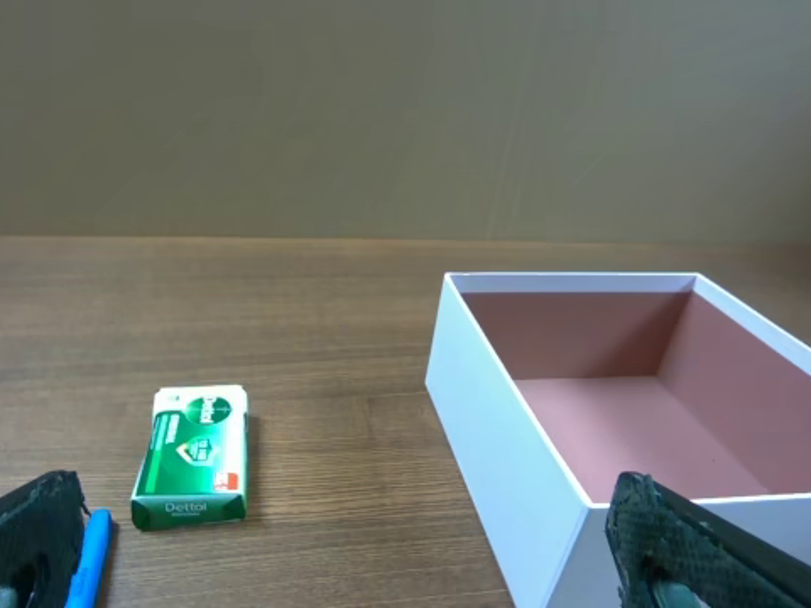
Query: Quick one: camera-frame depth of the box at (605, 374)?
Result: About 42.6cm.
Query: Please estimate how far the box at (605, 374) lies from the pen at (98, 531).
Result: The distance is about 36.4cm.
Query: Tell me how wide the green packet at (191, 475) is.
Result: roughly 5.3cm
